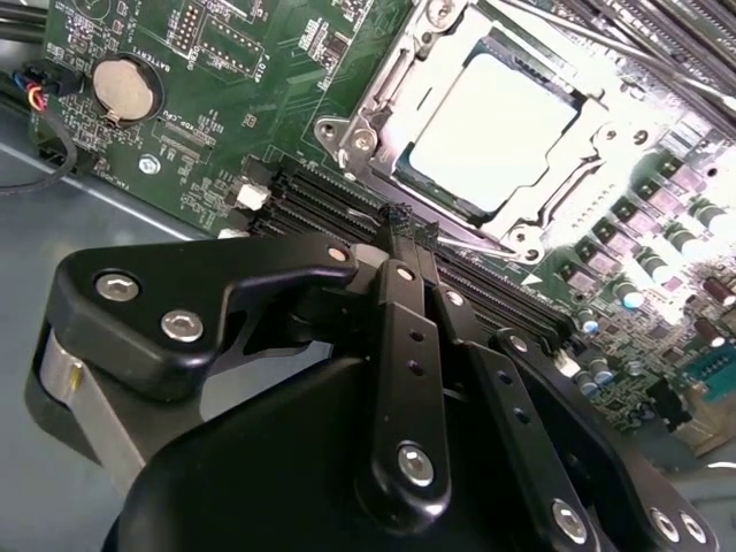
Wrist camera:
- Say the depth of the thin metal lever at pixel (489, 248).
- 18.2 cm
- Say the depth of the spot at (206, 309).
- 7.7 cm
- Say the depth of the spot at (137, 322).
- 6.8 cm
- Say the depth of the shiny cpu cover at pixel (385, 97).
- 14.9 cm
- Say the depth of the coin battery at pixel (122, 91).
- 15.3 cm
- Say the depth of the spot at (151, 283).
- 7.6 cm
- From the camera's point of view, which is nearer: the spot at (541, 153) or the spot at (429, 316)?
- the spot at (429, 316)
